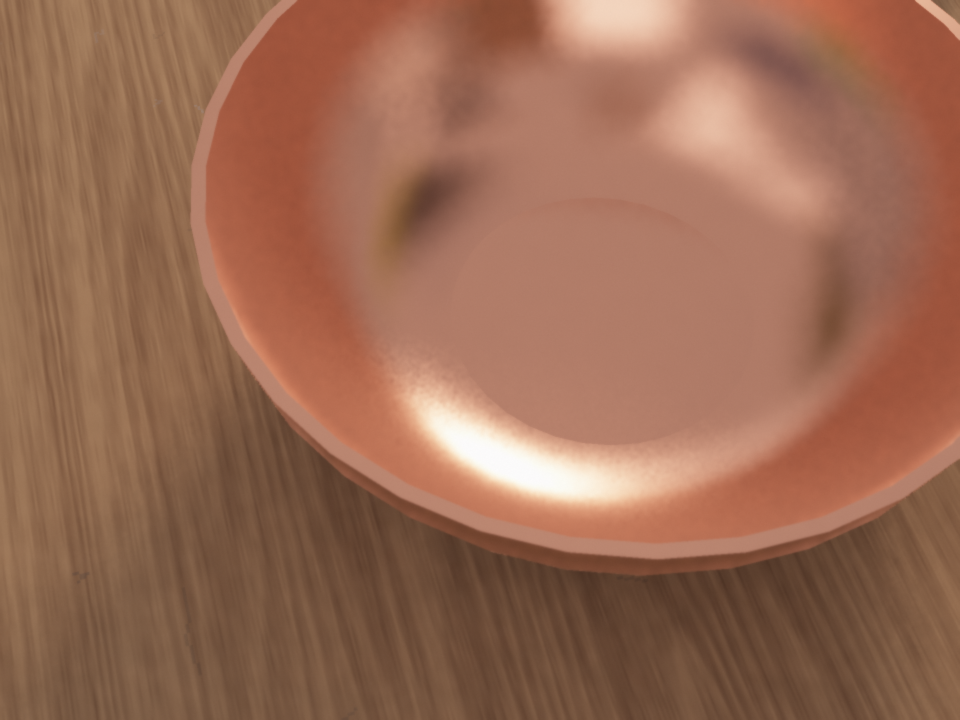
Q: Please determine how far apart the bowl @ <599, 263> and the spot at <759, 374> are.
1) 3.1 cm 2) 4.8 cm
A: 2
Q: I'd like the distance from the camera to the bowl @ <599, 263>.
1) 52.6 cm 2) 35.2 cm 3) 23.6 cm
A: 2
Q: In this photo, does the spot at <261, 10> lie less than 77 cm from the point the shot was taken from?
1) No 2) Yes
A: 2
